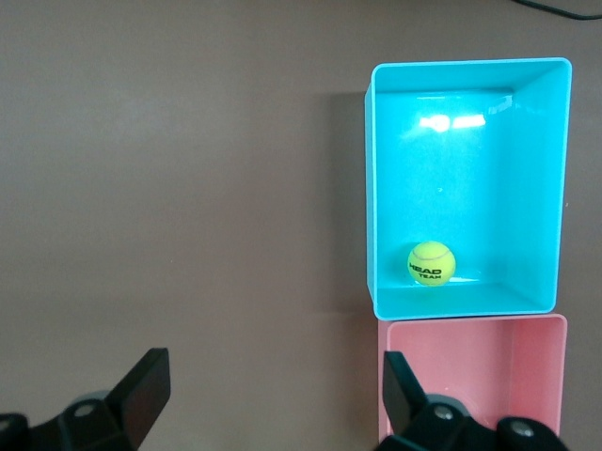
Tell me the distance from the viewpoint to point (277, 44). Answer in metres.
0.517
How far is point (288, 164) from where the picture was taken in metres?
0.543
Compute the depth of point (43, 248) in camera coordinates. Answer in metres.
0.557
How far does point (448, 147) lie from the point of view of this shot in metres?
0.544
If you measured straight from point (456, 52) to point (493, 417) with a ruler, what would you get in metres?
0.589
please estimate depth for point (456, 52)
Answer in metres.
0.523
